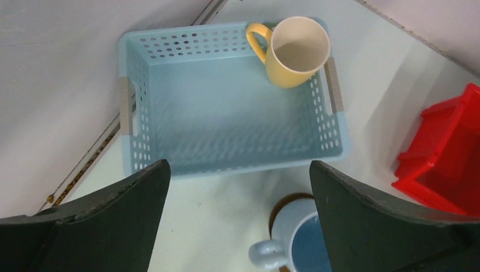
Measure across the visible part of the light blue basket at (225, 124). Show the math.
Physical size ≈ 29.5 cm
Edges: (121, 107), (338, 89)
Size in the image = √((338 - 121)² + (107 - 89)²) = 218 px
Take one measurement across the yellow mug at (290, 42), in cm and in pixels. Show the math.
Physical size ≈ 8.4 cm
Edges: (279, 23), (309, 77)
Size in the image = √((309 - 279)² + (77 - 23)²) = 62 px
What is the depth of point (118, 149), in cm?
38.9
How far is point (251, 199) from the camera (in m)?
0.387
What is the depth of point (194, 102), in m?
0.406
